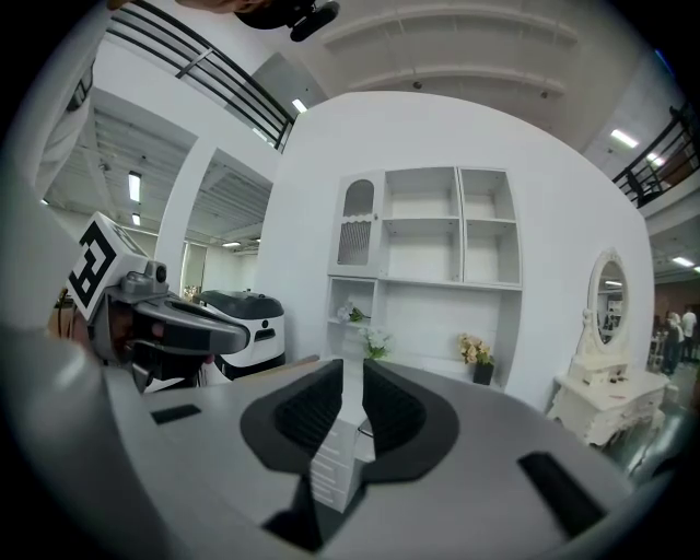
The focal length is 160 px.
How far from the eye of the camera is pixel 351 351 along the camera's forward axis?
108.8cm

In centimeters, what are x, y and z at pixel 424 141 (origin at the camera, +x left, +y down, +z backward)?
(-55.0, -106.8, -99.0)

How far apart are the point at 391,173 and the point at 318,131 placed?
1.442 m

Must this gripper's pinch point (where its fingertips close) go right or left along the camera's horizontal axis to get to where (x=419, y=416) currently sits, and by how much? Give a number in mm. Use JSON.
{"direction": "right", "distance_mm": 34}

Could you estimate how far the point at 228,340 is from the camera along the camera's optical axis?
0.405ft

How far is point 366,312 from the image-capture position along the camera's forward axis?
1088 millimetres

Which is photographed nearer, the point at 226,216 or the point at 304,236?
the point at 304,236

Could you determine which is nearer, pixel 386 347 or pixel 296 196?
pixel 386 347

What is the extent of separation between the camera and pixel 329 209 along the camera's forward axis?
1.298 meters

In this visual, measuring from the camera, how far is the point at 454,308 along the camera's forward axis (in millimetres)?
878

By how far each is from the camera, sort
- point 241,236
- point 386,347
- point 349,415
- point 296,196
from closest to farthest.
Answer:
point 349,415, point 386,347, point 296,196, point 241,236

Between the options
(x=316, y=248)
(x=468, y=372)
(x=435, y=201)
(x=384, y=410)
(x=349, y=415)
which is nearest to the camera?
(x=384, y=410)

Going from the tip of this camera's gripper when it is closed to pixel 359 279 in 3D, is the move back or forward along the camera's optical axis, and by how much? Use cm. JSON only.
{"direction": "forward", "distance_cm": 76.9}

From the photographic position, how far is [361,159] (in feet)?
3.984

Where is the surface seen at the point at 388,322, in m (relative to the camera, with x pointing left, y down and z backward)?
(-0.229, 0.272, -1.037)

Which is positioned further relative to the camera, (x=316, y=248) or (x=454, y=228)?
(x=316, y=248)

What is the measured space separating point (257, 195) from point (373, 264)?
8.915ft

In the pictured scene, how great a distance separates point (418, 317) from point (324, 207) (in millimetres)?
1131

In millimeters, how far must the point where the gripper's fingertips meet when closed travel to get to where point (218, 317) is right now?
136

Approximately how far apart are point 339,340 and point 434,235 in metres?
0.927

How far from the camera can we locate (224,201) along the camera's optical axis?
100.12 inches

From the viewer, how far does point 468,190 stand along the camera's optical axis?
2.753ft

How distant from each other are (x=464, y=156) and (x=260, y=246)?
204.7 centimetres

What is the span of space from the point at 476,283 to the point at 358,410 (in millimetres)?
718

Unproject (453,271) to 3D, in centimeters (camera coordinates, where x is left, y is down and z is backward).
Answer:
(-54.4, -4.6, -81.9)

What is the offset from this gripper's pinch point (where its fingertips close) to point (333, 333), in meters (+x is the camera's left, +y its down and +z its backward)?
(0.120, 0.278, -0.891)

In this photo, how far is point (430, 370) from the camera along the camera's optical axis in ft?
2.788
